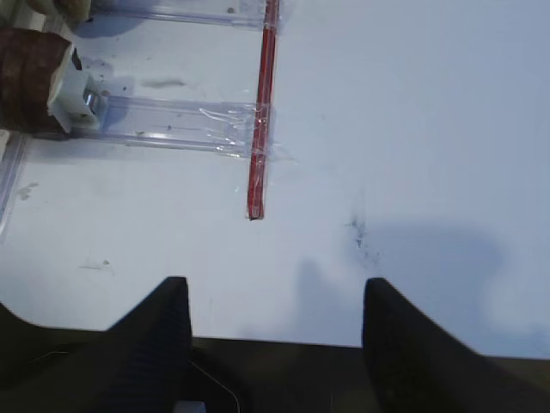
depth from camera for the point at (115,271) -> 269 mm
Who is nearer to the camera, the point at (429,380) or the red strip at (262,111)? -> the point at (429,380)
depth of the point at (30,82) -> 249 mm
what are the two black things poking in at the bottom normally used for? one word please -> gripping
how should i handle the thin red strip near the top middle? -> hold it gently and don't tug, since clear plastic is attached across it.
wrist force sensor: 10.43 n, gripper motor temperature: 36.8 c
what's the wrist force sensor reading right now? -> the wrist force sensor reads 10.43 n.
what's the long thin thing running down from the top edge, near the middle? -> a thin red strip
